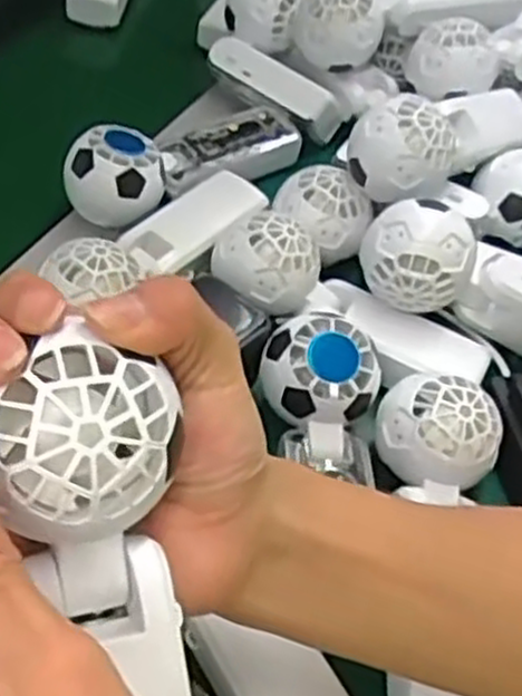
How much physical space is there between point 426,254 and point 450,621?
0.709 feet

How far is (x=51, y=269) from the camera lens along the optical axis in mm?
454

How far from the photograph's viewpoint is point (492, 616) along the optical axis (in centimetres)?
31.7

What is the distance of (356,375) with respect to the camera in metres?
0.44

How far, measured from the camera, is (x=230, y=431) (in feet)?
0.84

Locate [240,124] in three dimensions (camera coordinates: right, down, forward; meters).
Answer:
(-0.016, -0.160, 0.607)

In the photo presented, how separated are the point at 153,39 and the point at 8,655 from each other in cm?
66.1

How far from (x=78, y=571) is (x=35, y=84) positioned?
63.3 cm

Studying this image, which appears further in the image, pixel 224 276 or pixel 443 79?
pixel 443 79

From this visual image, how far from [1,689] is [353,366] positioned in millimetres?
295

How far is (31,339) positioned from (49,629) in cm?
7.8

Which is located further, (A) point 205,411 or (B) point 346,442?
(B) point 346,442

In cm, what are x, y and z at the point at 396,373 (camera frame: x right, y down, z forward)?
(7.6, 1.5, 48.4)

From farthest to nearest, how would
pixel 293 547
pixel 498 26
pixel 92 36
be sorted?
pixel 92 36, pixel 498 26, pixel 293 547

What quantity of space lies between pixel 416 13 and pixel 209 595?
49.6 cm

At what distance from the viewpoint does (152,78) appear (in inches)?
29.55

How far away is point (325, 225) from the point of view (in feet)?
1.72

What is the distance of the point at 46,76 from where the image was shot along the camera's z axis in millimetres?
765

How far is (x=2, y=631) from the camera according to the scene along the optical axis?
0.18 meters

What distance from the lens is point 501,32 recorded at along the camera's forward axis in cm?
63.7

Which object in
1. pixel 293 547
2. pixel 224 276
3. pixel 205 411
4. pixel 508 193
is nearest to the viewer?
pixel 205 411

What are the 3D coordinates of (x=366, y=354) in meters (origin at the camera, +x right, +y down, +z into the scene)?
(0.055, 0.003, 0.447)

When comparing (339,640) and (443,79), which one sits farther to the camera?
(443,79)
